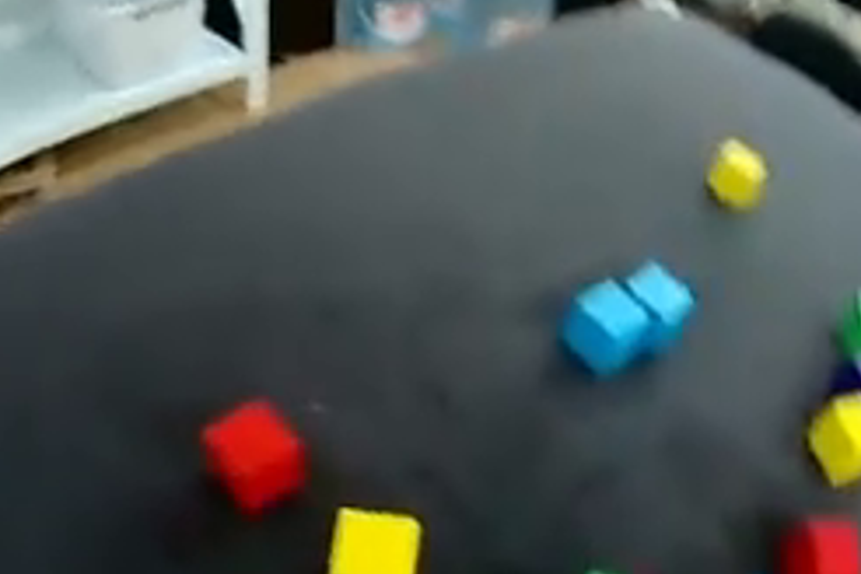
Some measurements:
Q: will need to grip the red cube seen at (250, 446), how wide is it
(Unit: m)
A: 0.035 meters
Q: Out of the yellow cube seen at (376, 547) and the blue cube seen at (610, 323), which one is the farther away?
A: the blue cube
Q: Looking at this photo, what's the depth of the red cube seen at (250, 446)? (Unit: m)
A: 0.299 meters
